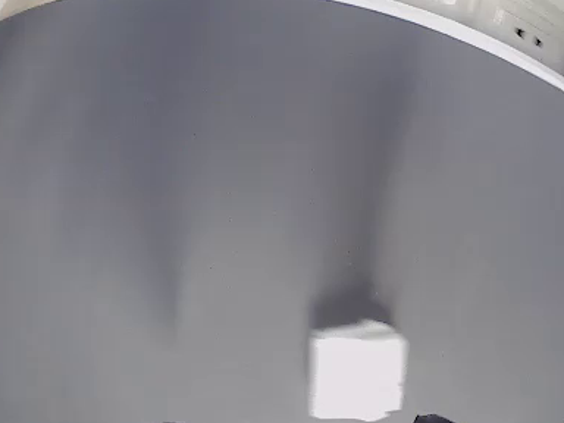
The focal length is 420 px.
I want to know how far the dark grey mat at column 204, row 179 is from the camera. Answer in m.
0.114 m
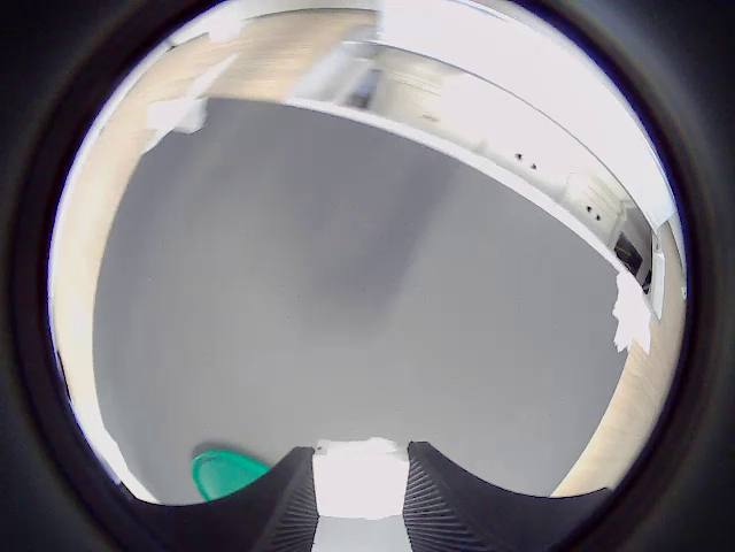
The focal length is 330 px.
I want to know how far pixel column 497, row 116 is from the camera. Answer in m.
0.211 m
